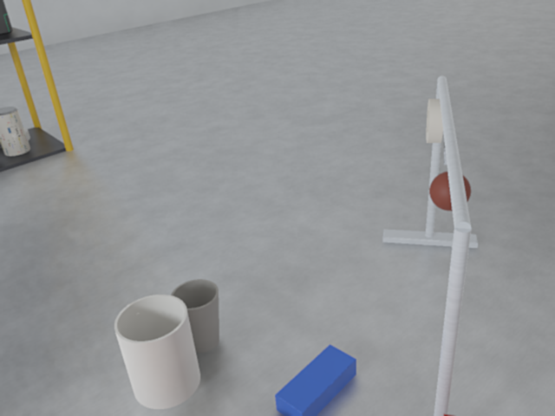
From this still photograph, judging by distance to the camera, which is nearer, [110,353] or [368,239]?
[110,353]

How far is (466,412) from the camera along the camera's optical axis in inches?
24.01

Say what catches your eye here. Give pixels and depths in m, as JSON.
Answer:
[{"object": "mug", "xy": [162, 359], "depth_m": 0.609}, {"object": "block", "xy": [316, 383], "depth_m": 0.627}, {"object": "cup", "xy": [203, 315], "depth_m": 0.686}]

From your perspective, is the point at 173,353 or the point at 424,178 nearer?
the point at 173,353

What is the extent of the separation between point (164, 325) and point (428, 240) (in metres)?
0.480

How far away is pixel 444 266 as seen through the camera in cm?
85.7

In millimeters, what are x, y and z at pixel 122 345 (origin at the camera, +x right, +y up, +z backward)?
(-182, -162, -609)

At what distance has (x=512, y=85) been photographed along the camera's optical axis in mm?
1651

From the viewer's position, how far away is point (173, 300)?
2.173 feet

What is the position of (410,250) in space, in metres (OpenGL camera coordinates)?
(0.233, -0.074, -0.905)

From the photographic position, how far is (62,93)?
1973 millimetres

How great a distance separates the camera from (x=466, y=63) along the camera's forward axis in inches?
75.20

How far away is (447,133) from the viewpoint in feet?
1.915

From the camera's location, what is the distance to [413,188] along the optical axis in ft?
3.611

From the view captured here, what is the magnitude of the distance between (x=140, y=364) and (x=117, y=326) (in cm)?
5.5

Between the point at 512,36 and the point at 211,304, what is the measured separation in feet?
6.808

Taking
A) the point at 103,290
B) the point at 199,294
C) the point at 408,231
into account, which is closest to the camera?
the point at 199,294

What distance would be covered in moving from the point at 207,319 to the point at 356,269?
0.944 feet
